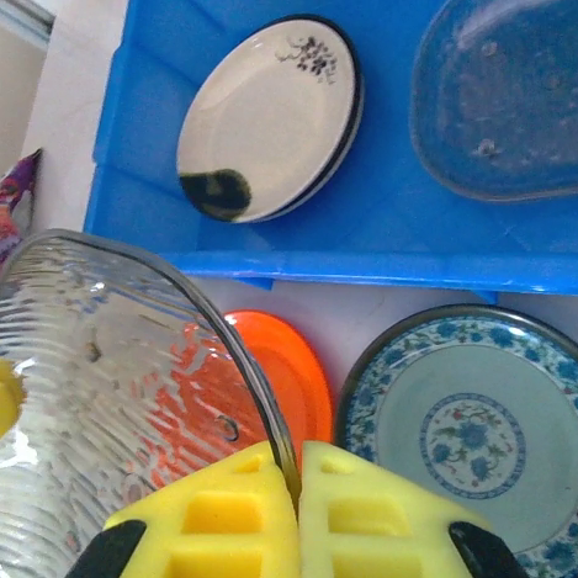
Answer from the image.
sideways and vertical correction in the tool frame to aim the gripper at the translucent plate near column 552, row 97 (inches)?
right 5.3in, up 2.0in
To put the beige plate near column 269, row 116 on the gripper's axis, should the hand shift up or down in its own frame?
up
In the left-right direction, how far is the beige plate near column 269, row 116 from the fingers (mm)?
left 20mm
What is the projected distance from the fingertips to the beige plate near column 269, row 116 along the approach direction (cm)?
30.3cm
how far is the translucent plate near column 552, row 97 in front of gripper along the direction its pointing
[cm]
20.4cm
